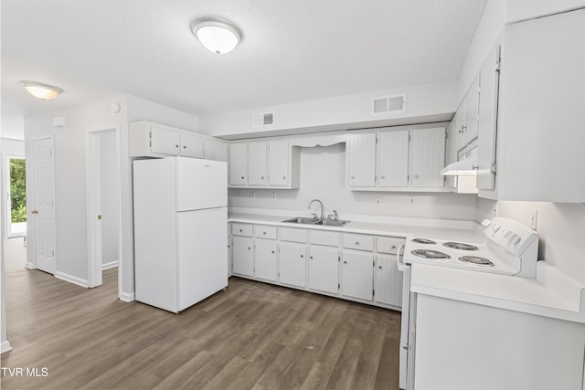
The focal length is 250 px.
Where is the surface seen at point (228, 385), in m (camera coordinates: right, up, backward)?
(-0.46, -1.38, -1.83)

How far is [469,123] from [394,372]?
198 cm

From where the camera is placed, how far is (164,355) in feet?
7.04

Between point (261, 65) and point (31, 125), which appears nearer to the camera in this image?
point (261, 65)

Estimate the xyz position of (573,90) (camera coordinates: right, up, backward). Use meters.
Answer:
(1.16, 0.43, -1.05)

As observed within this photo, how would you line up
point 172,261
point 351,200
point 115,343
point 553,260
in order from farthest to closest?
point 351,200
point 172,261
point 115,343
point 553,260

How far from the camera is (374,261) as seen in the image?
9.73ft

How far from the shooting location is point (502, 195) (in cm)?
119

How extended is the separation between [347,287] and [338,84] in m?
2.40

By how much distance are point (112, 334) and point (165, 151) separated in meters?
2.05

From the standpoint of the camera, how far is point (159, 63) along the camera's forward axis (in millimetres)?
2348

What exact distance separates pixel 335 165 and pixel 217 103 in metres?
1.90

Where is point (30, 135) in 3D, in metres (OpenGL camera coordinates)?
(-4.30, 0.97, -4.16)

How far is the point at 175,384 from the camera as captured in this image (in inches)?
72.1

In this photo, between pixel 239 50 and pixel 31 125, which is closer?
pixel 239 50

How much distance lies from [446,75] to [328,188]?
1981mm

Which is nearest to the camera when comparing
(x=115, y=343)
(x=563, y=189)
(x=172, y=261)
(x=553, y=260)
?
(x=563, y=189)

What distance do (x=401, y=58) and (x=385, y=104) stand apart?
712 mm

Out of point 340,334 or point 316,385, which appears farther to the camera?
point 340,334

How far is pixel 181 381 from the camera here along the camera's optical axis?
1.87 metres

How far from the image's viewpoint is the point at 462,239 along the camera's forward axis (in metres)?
2.43

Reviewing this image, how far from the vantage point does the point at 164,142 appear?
3.19 meters

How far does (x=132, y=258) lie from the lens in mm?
3154
